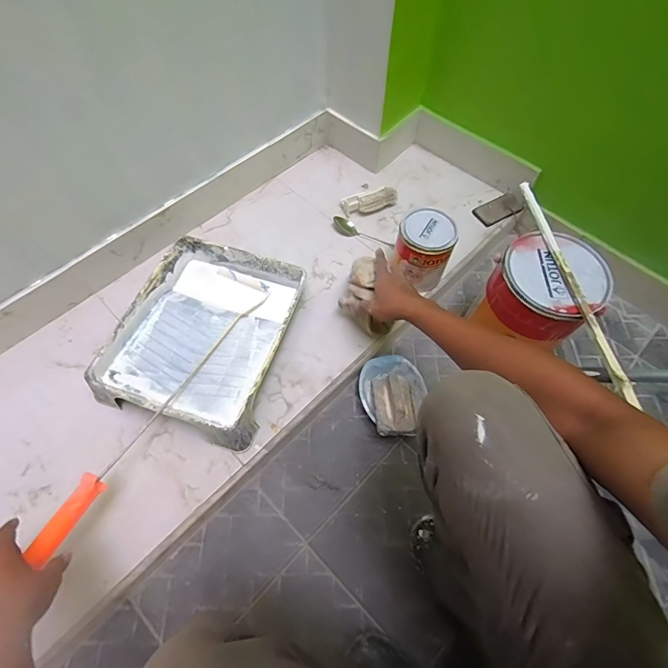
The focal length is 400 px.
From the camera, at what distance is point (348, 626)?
621 mm

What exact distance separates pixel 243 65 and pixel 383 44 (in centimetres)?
27.8

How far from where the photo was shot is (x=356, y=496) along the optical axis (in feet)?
2.349

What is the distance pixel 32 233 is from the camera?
27.35 inches

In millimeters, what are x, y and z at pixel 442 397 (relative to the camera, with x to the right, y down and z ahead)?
(99, 59, 367)

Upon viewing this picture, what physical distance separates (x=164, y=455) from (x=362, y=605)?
40.3 cm

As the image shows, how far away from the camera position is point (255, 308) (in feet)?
2.594

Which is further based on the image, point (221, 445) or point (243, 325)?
point (243, 325)

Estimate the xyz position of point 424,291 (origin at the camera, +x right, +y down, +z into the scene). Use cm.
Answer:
(18.5, -8.7, 81.3)

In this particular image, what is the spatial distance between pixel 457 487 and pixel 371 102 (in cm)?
81.6

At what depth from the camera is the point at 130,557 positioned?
2.000 feet

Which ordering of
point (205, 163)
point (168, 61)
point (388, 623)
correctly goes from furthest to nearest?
point (205, 163), point (168, 61), point (388, 623)

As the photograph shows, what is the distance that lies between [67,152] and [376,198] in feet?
1.984

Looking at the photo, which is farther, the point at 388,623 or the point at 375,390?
the point at 375,390

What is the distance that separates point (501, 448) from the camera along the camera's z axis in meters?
0.338

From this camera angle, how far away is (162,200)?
31.90 inches

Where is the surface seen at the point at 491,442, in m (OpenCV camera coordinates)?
(0.133, 0.092, 0.338)

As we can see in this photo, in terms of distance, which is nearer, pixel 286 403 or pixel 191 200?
pixel 286 403

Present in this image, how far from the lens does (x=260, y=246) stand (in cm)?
88.9

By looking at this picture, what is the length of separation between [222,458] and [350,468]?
0.233 m

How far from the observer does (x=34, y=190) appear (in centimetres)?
66.9

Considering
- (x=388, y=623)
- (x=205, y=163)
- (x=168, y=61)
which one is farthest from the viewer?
(x=205, y=163)

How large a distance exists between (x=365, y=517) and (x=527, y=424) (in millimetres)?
443
